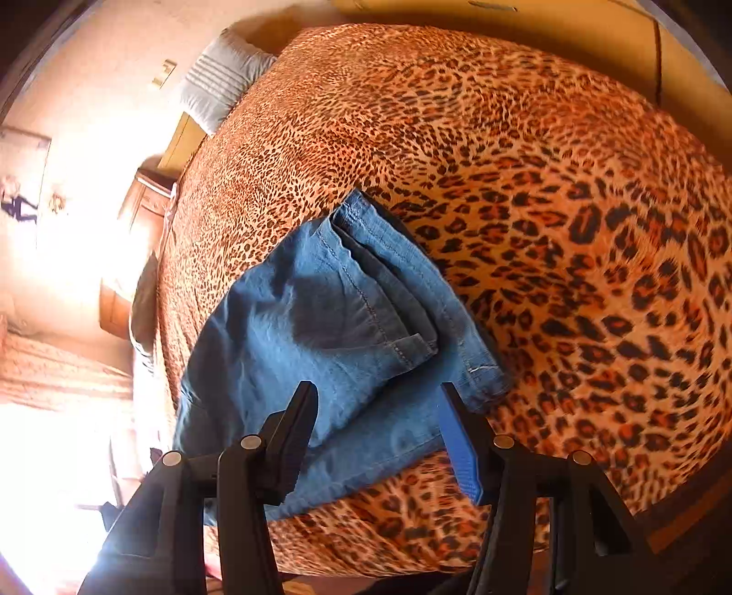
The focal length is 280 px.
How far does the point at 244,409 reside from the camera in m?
0.310

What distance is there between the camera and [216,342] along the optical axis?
1.080 feet

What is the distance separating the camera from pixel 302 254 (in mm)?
281

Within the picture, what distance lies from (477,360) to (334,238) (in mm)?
166

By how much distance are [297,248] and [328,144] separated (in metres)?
0.173

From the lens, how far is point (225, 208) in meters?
0.537

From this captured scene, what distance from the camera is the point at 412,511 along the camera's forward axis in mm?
185

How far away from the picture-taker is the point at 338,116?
34.5 centimetres

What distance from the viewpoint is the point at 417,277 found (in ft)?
0.666

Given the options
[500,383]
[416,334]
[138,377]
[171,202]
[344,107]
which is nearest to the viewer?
[500,383]

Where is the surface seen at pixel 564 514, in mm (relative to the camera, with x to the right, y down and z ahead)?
(51, 53, 47)

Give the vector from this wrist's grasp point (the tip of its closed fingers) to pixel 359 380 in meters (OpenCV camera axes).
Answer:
(-0.011, 0.012, 0.071)

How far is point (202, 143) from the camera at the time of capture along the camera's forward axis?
122.9cm

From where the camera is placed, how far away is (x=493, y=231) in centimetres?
19.1

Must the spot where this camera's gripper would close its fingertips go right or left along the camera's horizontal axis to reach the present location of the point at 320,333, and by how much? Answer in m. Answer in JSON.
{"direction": "left", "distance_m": 0.046}

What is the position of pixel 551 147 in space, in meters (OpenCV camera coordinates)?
(0.149, -0.139, 0.168)

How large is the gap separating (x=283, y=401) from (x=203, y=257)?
47.3 centimetres

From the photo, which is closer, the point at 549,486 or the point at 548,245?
the point at 549,486

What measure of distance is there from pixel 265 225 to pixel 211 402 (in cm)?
27.2

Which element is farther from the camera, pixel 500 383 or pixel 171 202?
pixel 171 202

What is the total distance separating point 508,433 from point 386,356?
100 millimetres

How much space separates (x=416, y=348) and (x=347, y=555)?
0.764 ft

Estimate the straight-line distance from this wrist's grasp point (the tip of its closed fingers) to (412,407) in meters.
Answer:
0.079

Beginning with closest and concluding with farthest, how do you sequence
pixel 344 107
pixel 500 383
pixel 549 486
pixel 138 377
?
pixel 549 486, pixel 500 383, pixel 344 107, pixel 138 377

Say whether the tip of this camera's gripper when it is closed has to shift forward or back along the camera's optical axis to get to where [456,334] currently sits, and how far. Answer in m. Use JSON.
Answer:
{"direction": "forward", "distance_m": 0.048}

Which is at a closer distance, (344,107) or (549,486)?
(549,486)

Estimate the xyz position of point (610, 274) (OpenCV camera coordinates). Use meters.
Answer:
(0.156, -0.026, 0.135)
